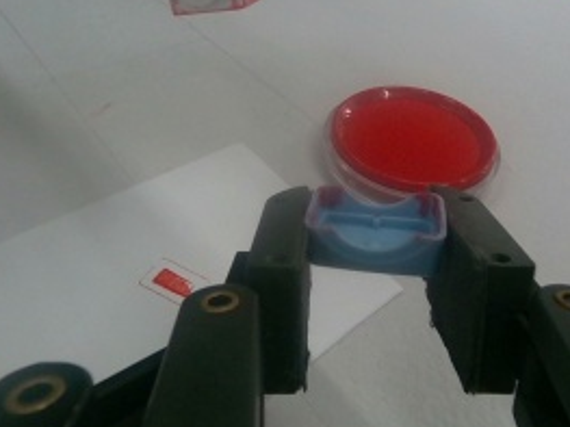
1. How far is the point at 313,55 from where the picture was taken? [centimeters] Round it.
It's roughly 28 centimeters from the lens.
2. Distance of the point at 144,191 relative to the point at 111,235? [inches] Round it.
Close to 1 inch.
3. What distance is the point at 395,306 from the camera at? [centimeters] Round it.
Somewhere near 16 centimeters.
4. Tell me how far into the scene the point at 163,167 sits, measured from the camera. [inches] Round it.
8 inches from the camera.
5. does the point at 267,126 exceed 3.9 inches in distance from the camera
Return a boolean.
true
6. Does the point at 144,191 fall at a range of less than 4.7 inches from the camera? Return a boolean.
false
